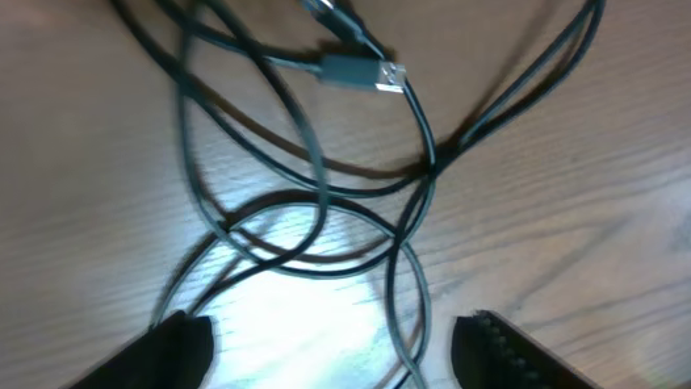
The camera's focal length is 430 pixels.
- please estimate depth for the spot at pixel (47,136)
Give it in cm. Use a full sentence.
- The depth of the spot at pixel (47,136) is 17.5 cm.
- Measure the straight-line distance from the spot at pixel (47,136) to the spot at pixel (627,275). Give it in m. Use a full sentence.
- The vector from the spot at pixel (47,136) to the spot at pixel (627,275) has a length of 0.345 m.
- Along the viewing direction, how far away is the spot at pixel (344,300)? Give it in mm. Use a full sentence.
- In camera coordinates, the spot at pixel (344,300) has a depth of 239 mm.
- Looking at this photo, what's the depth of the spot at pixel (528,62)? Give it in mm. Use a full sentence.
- The depth of the spot at pixel (528,62) is 222 mm.
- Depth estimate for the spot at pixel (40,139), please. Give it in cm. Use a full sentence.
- Measured from the camera, the spot at pixel (40,139) is 17.5 cm away.
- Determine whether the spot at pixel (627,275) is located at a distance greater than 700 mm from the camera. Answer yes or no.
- no
